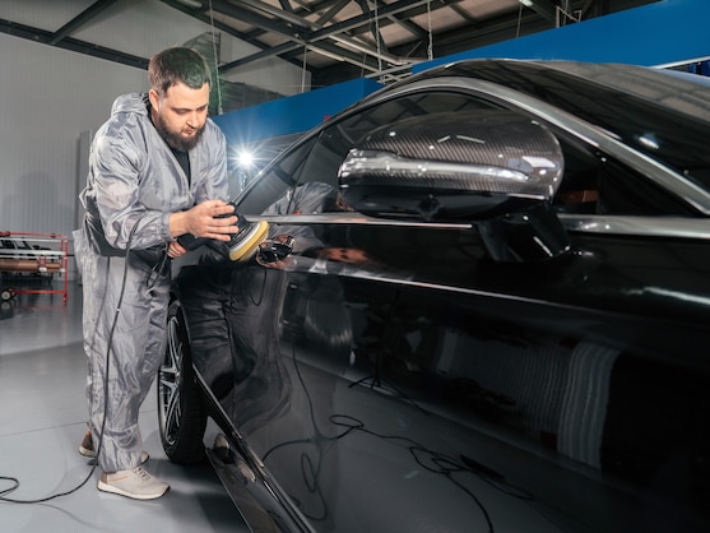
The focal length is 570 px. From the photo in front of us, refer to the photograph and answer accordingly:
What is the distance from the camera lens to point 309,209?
1404mm

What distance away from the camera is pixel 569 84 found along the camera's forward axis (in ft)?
2.97

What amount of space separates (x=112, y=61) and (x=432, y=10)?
667 centimetres

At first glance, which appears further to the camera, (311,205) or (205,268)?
(205,268)

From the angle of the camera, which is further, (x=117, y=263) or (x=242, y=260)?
(x=117, y=263)

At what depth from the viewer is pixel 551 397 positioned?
0.60 metres

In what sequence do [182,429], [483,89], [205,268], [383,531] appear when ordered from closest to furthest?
[383,531] < [483,89] < [205,268] < [182,429]

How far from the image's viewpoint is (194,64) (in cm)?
169

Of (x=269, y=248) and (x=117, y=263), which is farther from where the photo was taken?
(x=117, y=263)

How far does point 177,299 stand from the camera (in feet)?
6.44

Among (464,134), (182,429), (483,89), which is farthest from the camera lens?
(182,429)

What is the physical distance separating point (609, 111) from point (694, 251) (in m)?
0.29

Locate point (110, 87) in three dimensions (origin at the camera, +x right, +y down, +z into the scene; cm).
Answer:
(-504, -369, 1153)

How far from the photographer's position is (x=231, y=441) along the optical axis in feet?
5.09

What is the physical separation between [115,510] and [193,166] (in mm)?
1157

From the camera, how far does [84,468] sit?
2.14m

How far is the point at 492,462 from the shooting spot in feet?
2.15

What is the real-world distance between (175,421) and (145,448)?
0.36 meters

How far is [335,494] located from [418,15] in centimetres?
933

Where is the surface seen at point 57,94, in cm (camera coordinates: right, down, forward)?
(-579, -334, 1089)

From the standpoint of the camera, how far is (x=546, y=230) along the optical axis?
68cm

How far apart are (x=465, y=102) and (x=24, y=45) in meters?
12.0

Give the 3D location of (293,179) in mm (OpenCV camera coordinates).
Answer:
(-173, -246, 1593)
